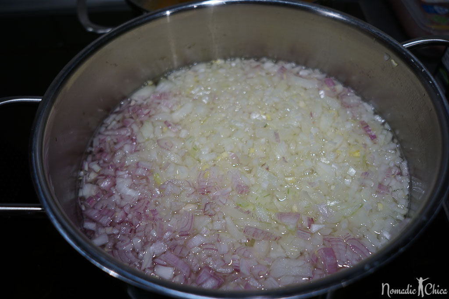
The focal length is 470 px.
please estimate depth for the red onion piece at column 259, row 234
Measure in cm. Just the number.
29.4

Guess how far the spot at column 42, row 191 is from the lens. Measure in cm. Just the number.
25.3

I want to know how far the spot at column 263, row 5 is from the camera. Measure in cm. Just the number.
35.5

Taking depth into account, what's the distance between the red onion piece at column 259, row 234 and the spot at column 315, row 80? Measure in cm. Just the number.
14.8

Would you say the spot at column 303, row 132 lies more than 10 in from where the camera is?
Yes

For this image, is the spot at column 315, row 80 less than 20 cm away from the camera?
No

